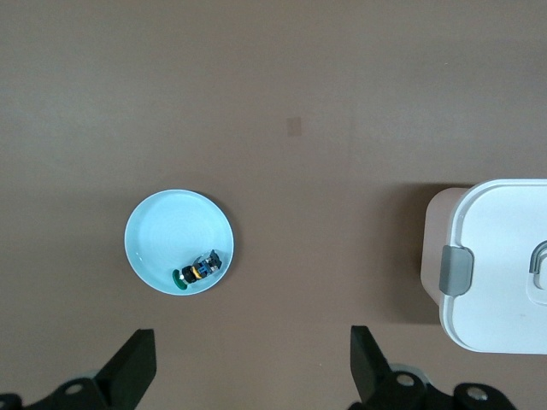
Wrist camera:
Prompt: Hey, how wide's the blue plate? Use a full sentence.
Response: Edge to edge, the blue plate spans 0.184 m.

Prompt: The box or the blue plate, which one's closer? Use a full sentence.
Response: In this photo, of the blue plate and the box, the one closer to the camera is the box.

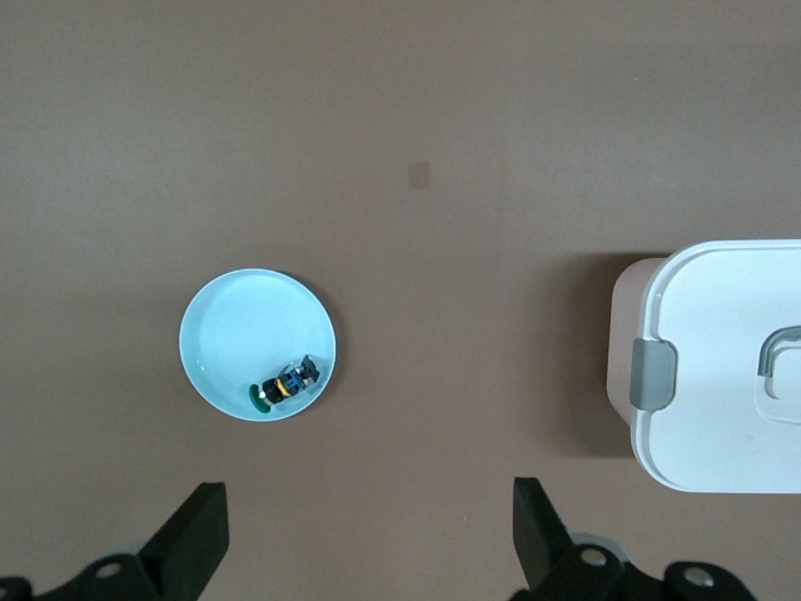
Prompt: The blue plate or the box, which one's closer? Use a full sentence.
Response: In this photo, of the box and the blue plate, the one closer to the camera is the box.

